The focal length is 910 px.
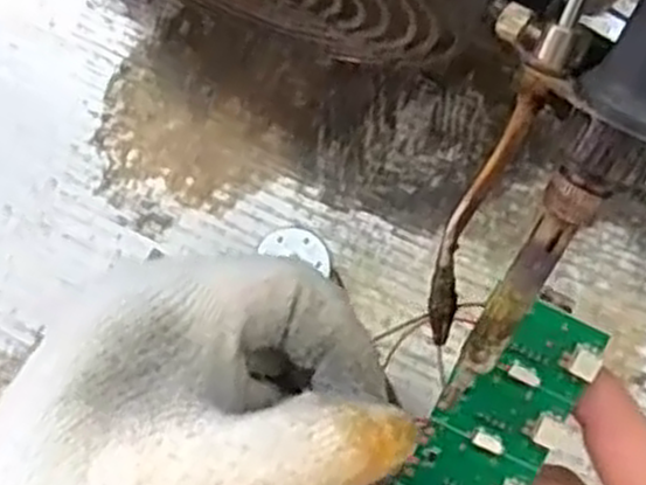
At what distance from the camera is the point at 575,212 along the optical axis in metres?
0.191

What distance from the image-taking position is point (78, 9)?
1.006ft

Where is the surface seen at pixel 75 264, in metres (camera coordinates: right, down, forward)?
(-0.081, 0.006, 0.298)

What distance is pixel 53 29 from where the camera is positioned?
306 millimetres

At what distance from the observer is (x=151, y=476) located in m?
0.201

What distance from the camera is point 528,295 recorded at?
205mm

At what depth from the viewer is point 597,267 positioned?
304mm

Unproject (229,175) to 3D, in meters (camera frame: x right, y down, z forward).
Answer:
(-0.032, -0.024, 0.304)

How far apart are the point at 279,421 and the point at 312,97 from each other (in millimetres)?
133

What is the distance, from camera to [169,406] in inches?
8.28

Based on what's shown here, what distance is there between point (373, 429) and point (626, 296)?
0.126m

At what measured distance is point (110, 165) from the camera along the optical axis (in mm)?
303

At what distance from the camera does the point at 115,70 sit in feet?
1.002

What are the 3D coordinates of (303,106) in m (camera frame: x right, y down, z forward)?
(-0.007, -0.047, 0.307)
